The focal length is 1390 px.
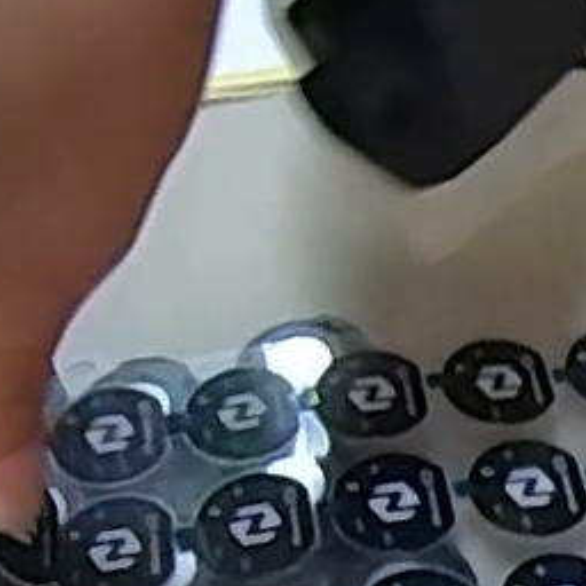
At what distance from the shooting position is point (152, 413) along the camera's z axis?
0.295m

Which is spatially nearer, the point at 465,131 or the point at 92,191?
the point at 92,191

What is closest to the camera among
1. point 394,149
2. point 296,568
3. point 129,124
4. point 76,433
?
point 129,124

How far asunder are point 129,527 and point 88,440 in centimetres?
2.5

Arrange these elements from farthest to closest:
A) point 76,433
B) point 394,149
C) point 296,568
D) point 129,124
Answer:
point 76,433 > point 296,568 > point 394,149 > point 129,124

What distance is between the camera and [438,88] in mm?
229

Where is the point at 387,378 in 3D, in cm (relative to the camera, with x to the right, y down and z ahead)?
(2.0, 1.8, 29.5)

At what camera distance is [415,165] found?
232 mm

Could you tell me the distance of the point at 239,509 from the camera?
276mm

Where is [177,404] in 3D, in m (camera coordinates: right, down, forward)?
(-0.024, 0.024, 0.298)

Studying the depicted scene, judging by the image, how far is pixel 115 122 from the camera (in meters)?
0.205

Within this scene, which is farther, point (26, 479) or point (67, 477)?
point (67, 477)

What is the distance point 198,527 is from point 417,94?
3.91 inches

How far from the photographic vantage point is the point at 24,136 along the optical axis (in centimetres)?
20.0

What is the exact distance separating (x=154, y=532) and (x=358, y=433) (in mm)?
46

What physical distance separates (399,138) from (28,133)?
62 millimetres

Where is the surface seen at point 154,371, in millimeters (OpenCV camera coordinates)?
(-30, 17, 304)

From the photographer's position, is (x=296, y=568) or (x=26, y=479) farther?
(x=296, y=568)

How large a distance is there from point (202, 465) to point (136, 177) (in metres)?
0.091

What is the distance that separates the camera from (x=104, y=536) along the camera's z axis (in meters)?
0.275

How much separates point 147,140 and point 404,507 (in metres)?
0.100

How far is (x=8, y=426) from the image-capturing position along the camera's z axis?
23.3 cm

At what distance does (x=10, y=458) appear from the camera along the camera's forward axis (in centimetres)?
23.5
